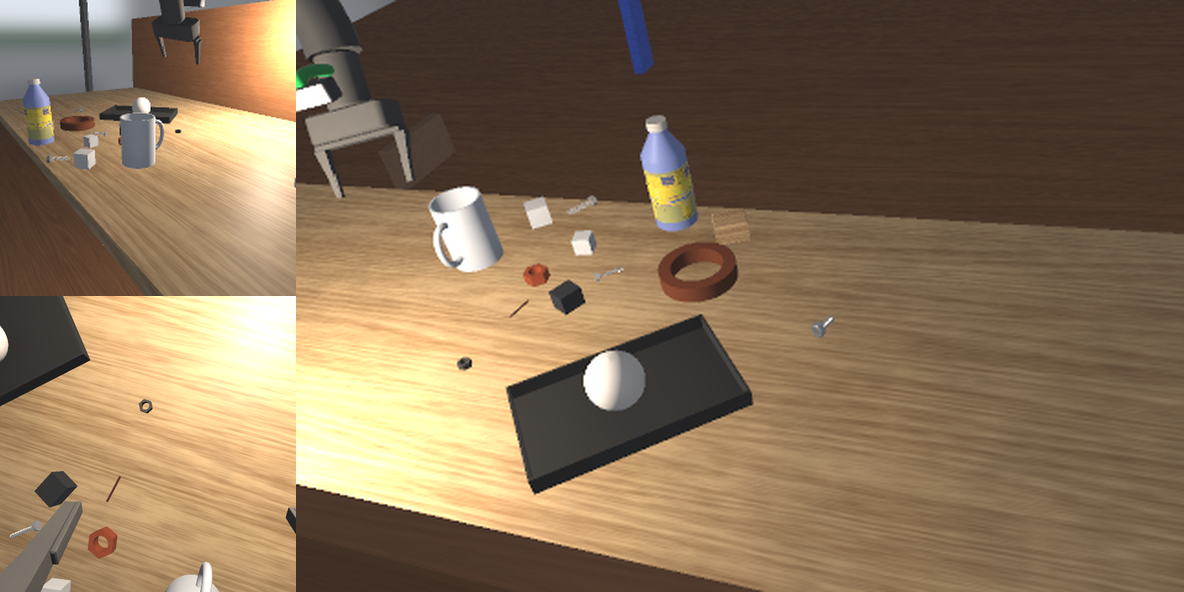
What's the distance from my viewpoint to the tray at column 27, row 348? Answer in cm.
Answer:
39
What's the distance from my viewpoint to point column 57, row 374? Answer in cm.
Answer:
37
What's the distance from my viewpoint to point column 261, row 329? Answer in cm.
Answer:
33
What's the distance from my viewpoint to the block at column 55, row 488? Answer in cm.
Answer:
34
